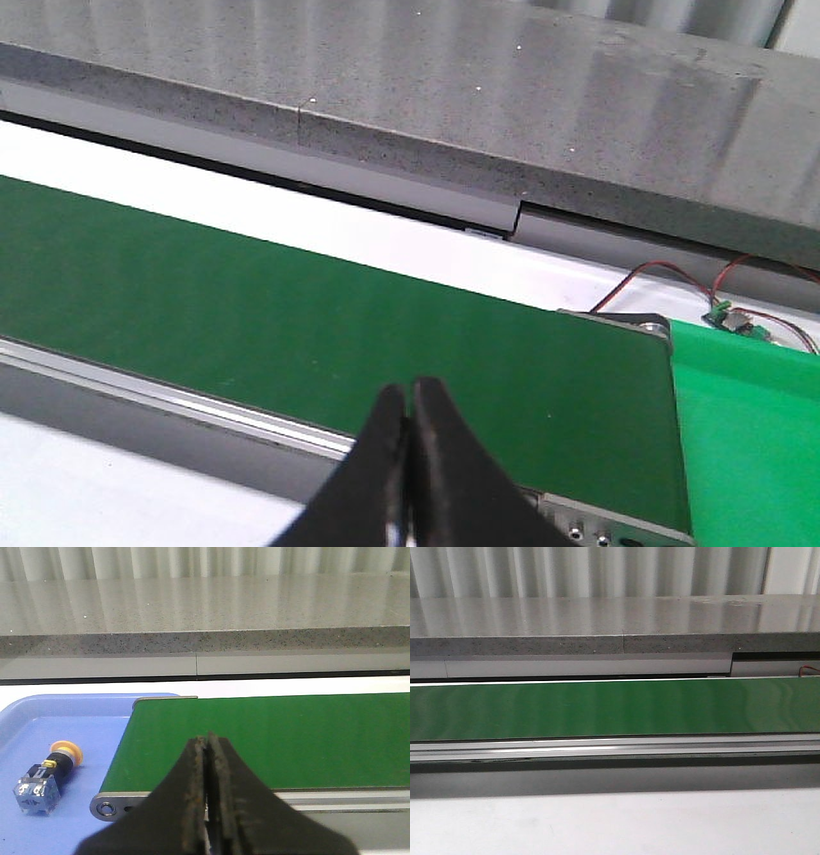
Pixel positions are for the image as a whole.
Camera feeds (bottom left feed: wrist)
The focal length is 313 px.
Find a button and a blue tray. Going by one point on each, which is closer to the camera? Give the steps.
Button: at (48, 771), depth ≈ 32.5 cm
Blue tray: at (76, 726), depth ≈ 45.5 cm
Comparison: 32.5 < 45.5
Answer: button
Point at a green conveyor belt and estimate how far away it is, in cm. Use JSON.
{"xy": [269, 739], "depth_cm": 30.6}
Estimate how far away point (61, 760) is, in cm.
34.6
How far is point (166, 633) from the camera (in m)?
0.539
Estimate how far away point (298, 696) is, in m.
0.377
